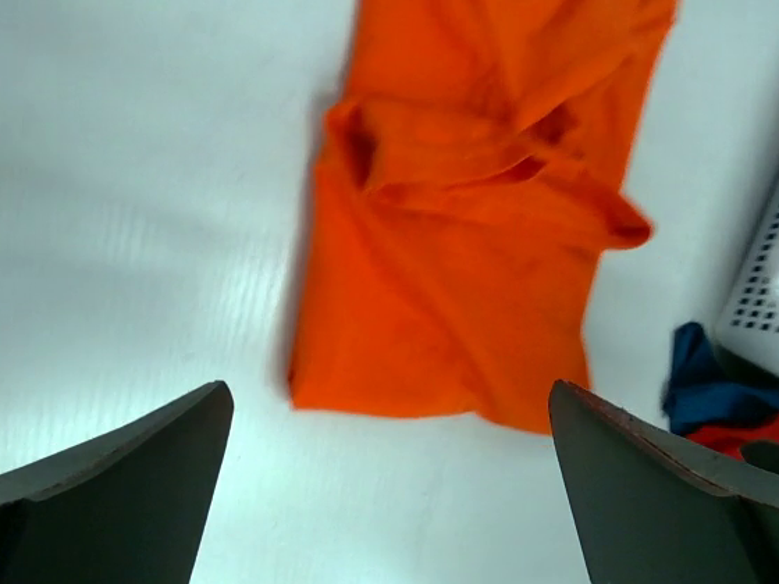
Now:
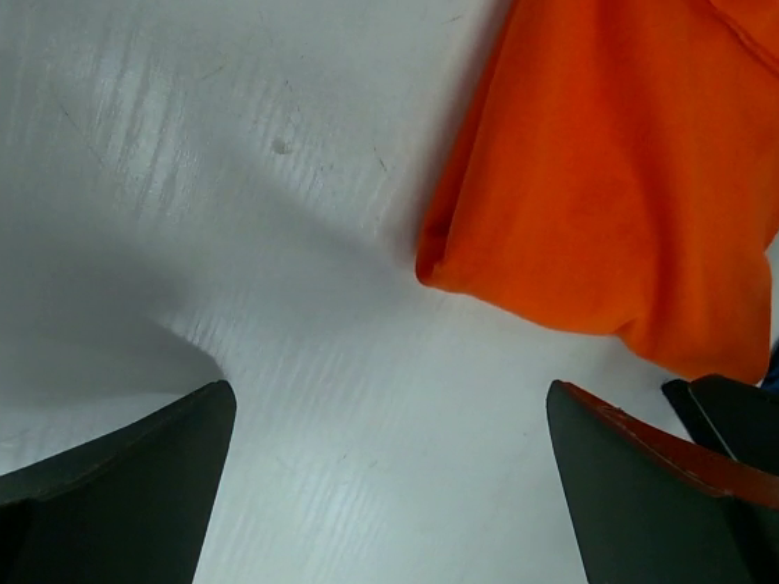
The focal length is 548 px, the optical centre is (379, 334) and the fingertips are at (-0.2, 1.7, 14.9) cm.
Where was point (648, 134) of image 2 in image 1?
[424, 292]
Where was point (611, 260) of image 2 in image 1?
[428, 369]
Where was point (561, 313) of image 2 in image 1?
[405, 408]
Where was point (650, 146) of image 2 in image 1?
[428, 299]
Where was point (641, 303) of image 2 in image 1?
[467, 390]
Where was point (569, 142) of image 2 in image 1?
[366, 311]
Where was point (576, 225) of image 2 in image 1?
[391, 355]
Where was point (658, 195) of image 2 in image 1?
[447, 324]
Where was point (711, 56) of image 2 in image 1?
[455, 238]
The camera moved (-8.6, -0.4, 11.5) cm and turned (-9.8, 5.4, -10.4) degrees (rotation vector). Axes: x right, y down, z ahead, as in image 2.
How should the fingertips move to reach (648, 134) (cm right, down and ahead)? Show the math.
In image 1: (424, 292)
Lens distortion: small
Corrected for the turn = (424, 292) rotated by (9.8, -5.4, 10.4) degrees = (389, 201)
Shift in x = 389 - 648 = -259 px
Pixels from centre = 389 - 379 = 10 px
Depth = (focal length * move right - pixels from centre * move ahead) / shift = (548 * (-8.6) - 10 * 11.5) / (-259) = (-4712.8 - 115) / (-259) = -4827.8 / (-259) = 18.6 cm
Right of the camera ≈ 9.4 cm
Down from the camera ≈ -7.0 cm
Offset = (right, down, depth) - fingertips = (9.4, -7.0, 18.6) - (-0.2, 1.7, 14.9) = (9.6, -8.7, 3.7) cm
Between the fingers? no
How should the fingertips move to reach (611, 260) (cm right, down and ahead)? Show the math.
In image 1: (428, 369)
Lens distortion: small
Corrected for the turn = (428, 369) rotated by (9.8, -5.4, 10.4) degrees = (378, 279)
Shift in x = 378 - 611 = -233 px
Pixels from centre = 378 - 379 = -1 px
Depth = (focal length * move right - pixels from centre * move ahead) / shift = (548 * (-8.6) - (-1) * 11.5) / (-233) = (-4712.8 - (-11.5)) / (-233) = -4701.3 / (-233) = 20.2 cm
Right of the camera ≈ 8.7 cm
Down from the camera ≈ -2.8 cm
Offset = (right, down, depth) - fingertips = (8.7, -2.8, 20.2) - (-0.2, 1.7, 14.9) = (8.9, -4.5, 5.3) cm
Between the fingers? no
